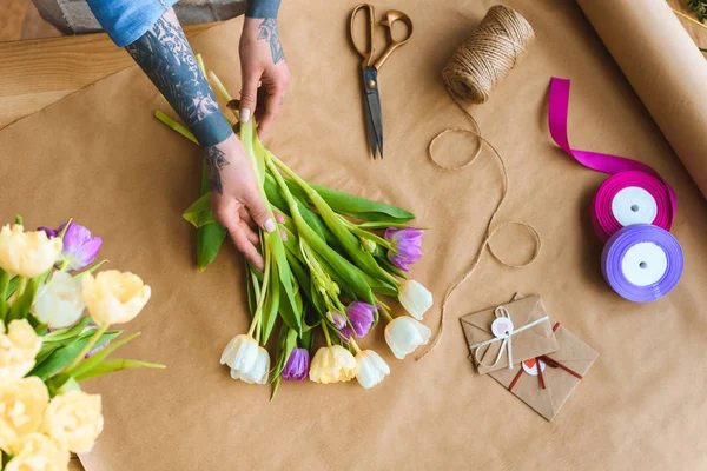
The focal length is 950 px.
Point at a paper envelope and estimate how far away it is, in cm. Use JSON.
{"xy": [549, 375], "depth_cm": 116.6}
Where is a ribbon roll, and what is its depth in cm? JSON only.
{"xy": [615, 166], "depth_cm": 123.4}
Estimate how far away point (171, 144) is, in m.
1.219
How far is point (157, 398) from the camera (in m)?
1.137
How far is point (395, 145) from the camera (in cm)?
124.1
